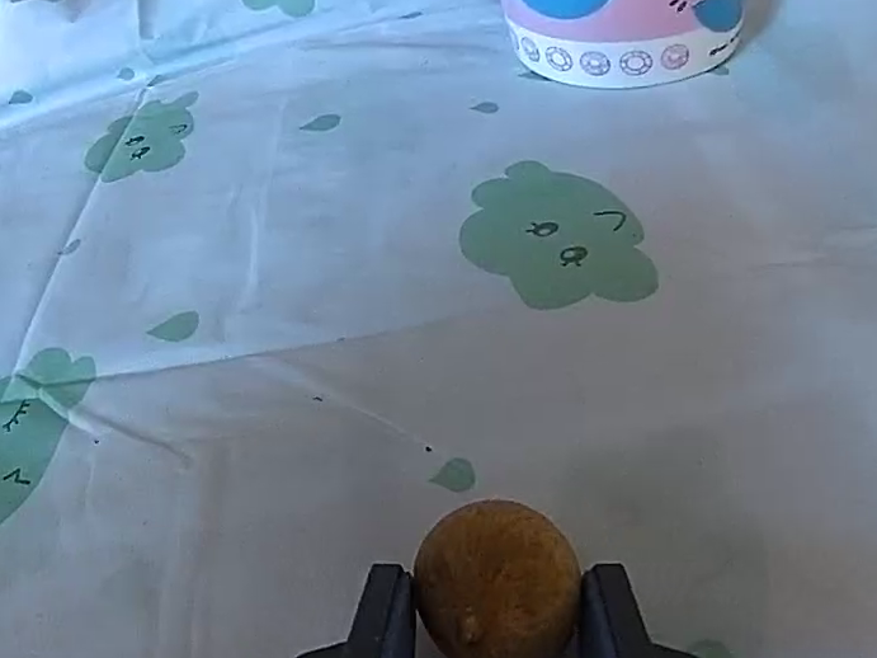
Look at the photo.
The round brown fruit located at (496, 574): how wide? Roughly 2.5 centimetres.
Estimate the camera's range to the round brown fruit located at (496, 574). Close to 11.2 centimetres.
